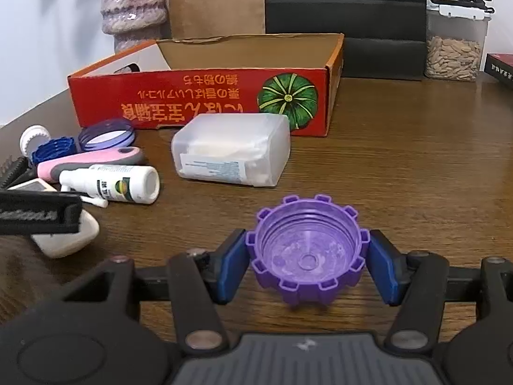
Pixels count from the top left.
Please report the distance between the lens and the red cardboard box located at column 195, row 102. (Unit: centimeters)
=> 35.3 centimetres
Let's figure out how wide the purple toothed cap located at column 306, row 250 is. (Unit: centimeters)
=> 4.6 centimetres
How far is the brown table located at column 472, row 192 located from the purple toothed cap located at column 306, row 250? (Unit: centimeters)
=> 18.0 centimetres
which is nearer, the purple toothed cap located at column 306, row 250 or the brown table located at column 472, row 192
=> The purple toothed cap
